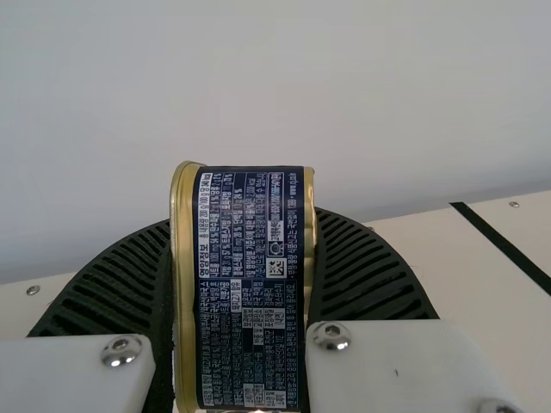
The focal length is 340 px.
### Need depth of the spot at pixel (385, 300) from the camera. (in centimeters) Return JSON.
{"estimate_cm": 8.2}

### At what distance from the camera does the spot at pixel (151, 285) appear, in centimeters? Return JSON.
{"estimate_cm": 9.0}

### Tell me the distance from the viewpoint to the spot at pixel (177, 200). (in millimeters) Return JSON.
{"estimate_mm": 105}

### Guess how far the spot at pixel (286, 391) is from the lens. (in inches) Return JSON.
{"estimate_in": 4.2}

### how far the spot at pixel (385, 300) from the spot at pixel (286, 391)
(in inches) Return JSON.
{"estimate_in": 1.9}

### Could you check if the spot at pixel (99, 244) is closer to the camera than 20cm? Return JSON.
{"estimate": false}

